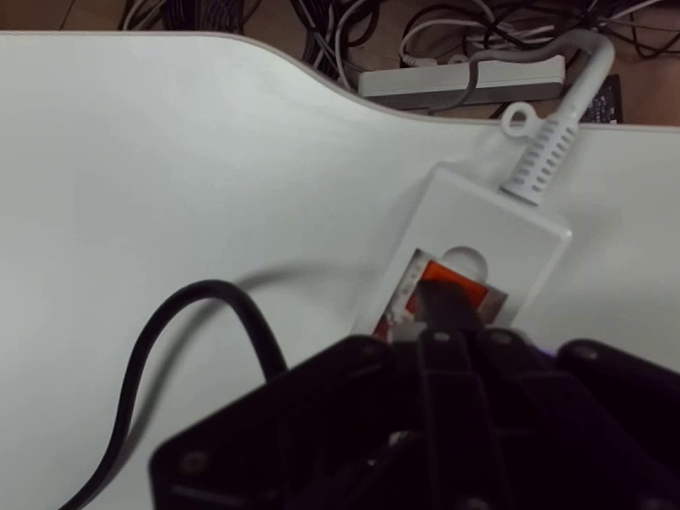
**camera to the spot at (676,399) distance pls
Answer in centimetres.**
The depth is 10.3 cm.

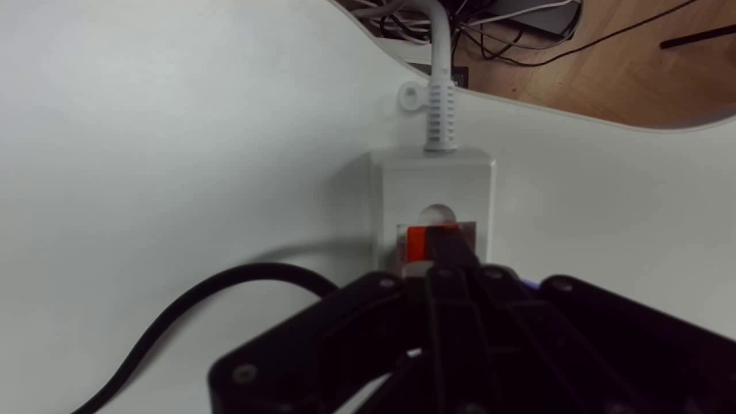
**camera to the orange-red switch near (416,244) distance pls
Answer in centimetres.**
The depth is 17.7 cm.

